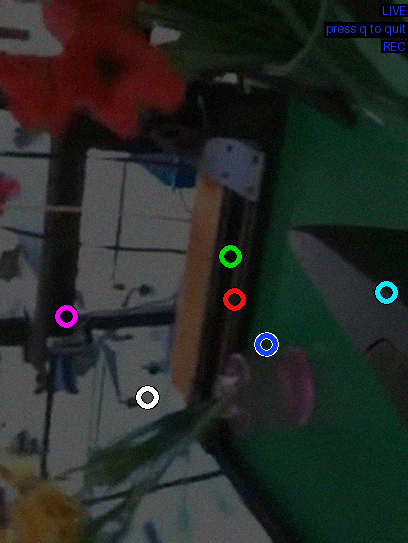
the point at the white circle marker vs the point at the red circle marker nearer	The point at the red circle marker.
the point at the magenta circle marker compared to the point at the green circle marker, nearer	The point at the green circle marker.
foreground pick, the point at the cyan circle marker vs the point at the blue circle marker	The point at the cyan circle marker.
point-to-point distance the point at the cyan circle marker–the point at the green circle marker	59.6 centimeters.
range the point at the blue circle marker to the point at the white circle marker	250.9 centimeters.
